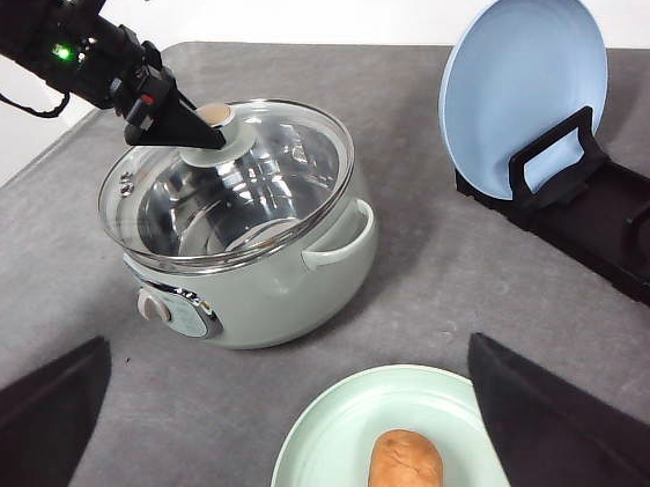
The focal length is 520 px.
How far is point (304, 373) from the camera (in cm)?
48.6
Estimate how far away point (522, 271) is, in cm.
49.5
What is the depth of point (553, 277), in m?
0.482
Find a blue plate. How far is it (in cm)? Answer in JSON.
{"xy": [527, 65], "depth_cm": 51.8}
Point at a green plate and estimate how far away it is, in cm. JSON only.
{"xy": [322, 465], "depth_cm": 41.6}
